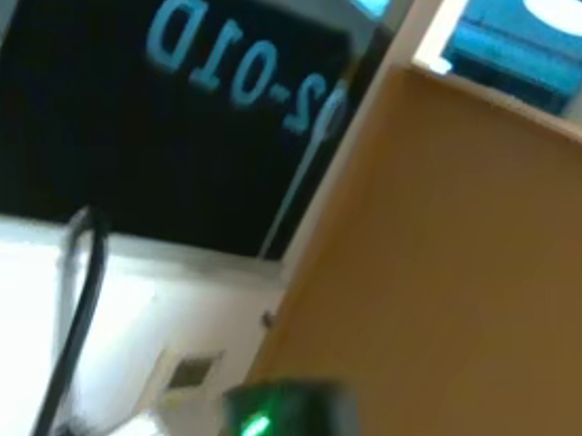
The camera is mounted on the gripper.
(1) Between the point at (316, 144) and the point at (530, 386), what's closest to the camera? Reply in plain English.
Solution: Checking the point at (316, 144) against the point at (530, 386), the one with less depth is the point at (530, 386).
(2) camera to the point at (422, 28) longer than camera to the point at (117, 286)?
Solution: Yes
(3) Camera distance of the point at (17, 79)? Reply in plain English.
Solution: The range from the camera to the point at (17, 79) is 72 cm.
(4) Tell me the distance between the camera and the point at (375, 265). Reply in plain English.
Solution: The range from the camera to the point at (375, 265) is 108 cm.
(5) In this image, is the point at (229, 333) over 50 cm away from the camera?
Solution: Yes
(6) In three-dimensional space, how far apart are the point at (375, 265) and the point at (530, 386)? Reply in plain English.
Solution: In the real scene, the point at (375, 265) and the point at (530, 386) are separated by 30 cm, point to point.
